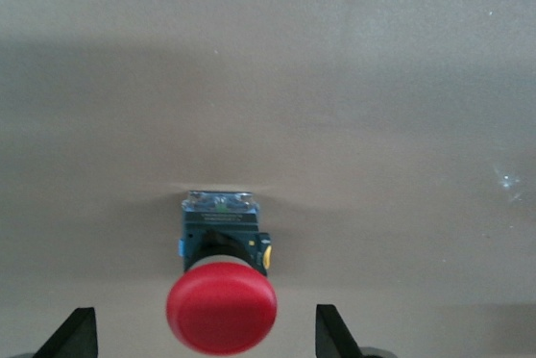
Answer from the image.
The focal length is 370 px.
What vertical jog, in the gripper's frame, puts the fingertips in line with the yellow button at (268, 251)? (in cm) Up: 2.8 centimeters
What vertical jog, in the gripper's frame, puts the fingertips in line with the red button at (221, 304)? (in cm) Up: 2.0 centimeters
Quick one: lateral offset from the jaws to the yellow button at (268, 251)? (in cm) Right: 2.7 centimeters
Tell me the distance from the viewpoint to the red button at (221, 304). (in cm) 12.8 centimeters
